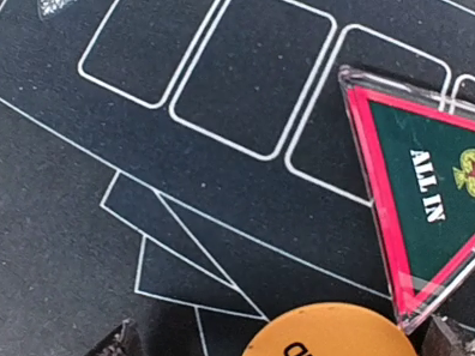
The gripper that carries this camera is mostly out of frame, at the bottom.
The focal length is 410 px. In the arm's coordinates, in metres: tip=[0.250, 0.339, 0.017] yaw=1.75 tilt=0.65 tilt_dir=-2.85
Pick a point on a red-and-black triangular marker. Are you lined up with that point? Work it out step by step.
Red-and-black triangular marker: at (454, 169)
Where the gripper would land if lowered vertically: (286, 349)
Gap right in the image ≈ 0.045 m
Gap up in the image ≈ 0.045 m
Image right, in the arm's axes = (cos(yaw), sin(yaw)) = (cos(1.75), sin(1.75)) = (-0.178, 0.984)
Image up, in the arm's axes = (-sin(yaw), cos(yaw)) = (-0.984, -0.178)
Move = gap right × image right + gap up × image up = 0.045 × (-0.178, 0.984) + 0.045 × (-0.984, -0.178) = (-0.052, 0.036) m
New position = tip + move = (0.250, 0.339) + (-0.052, 0.036) = (0.198, 0.375) m
Distance to move = √((-0.052)² + 0.036²) = 0.063 m
Lined up (within 0.02 m)? 0.063 ≥ 0.02, so no
